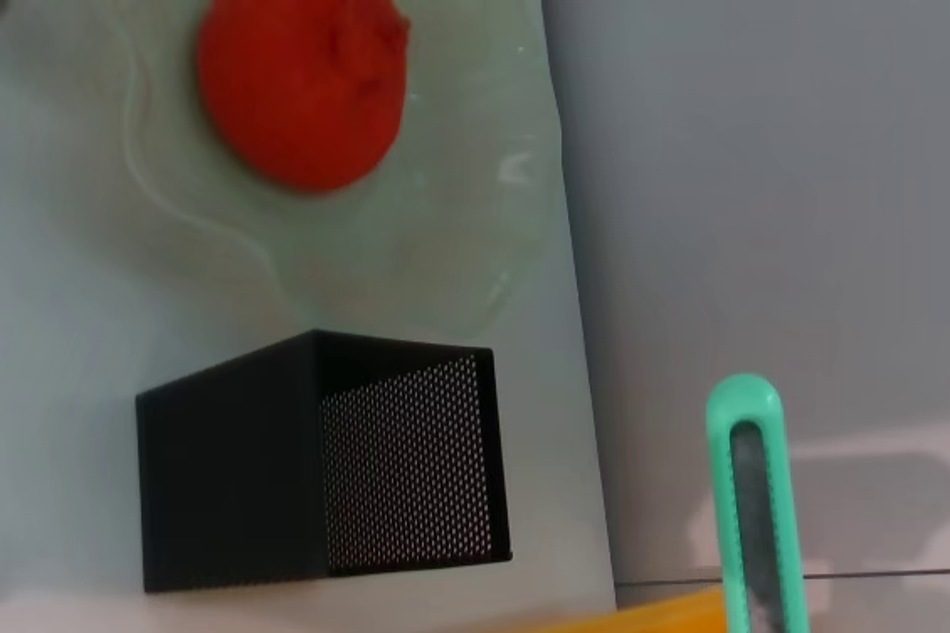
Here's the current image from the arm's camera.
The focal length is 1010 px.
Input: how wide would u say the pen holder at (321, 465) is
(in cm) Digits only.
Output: 6.9
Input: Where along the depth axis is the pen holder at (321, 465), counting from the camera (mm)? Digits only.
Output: 286
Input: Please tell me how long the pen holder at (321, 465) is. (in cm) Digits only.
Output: 12.7
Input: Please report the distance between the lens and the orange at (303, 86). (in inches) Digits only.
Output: 14.7
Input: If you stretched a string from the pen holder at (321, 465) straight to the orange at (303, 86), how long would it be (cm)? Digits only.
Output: 16.1
